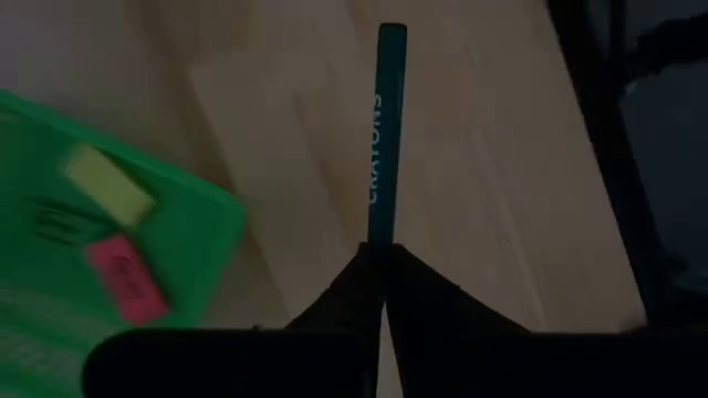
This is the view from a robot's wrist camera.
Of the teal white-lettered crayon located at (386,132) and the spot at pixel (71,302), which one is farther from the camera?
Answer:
The spot at pixel (71,302).
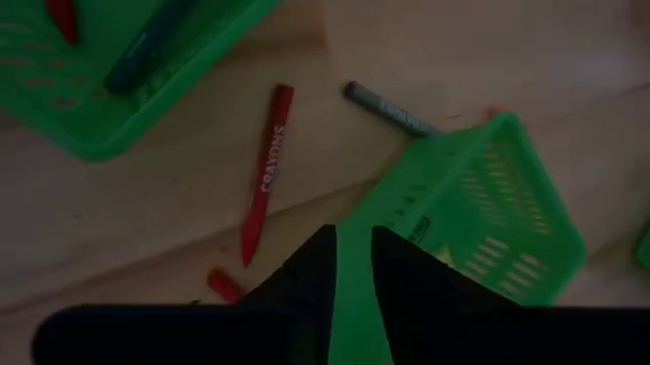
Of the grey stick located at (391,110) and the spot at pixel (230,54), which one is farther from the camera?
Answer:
The grey stick located at (391,110).
